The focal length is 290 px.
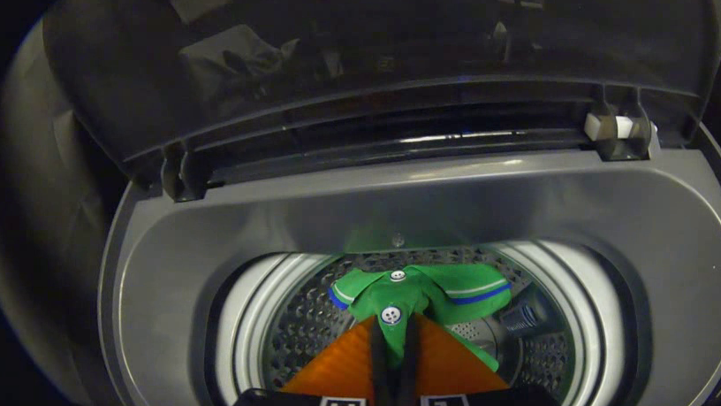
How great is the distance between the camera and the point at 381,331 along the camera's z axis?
0.123m

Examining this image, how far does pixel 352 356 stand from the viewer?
10.4cm

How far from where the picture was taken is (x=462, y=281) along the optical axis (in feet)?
0.496

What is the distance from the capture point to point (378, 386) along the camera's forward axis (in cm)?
7.9

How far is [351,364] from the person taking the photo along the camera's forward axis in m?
0.096
